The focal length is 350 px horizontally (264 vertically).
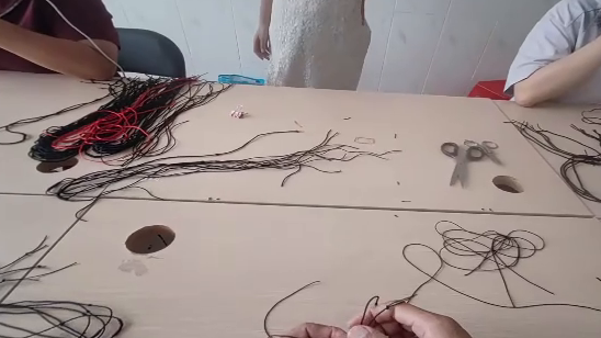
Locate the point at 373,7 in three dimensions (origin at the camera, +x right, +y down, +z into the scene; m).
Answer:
(0.377, -1.070, 1.733)

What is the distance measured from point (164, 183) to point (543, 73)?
2.698 feet

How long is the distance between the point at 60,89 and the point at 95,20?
0.224 metres

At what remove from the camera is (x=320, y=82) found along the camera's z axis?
50.83 inches

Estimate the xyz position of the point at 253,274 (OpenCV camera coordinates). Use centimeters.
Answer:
(-4.9, 15.4, 38.8)

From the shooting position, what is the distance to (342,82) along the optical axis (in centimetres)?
131.1

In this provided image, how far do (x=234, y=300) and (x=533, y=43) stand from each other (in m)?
0.904

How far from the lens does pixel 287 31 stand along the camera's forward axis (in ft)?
3.748

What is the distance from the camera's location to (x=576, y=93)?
0.783 m

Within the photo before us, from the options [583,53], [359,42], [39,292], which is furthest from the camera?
[359,42]

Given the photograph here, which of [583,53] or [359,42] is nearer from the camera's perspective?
[583,53]

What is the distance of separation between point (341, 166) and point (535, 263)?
325 mm

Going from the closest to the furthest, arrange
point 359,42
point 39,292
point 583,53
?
1. point 39,292
2. point 583,53
3. point 359,42

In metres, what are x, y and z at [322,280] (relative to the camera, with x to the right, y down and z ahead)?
(0.027, 0.163, 0.374)

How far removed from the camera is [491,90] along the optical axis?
4.918 ft

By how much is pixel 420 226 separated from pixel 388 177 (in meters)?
0.130

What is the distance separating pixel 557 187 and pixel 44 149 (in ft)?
2.753

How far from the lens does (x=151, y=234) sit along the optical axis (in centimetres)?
45.1

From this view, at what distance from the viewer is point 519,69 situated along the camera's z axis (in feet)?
2.469

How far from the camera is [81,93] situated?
32.28 inches

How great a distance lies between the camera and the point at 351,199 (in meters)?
0.496
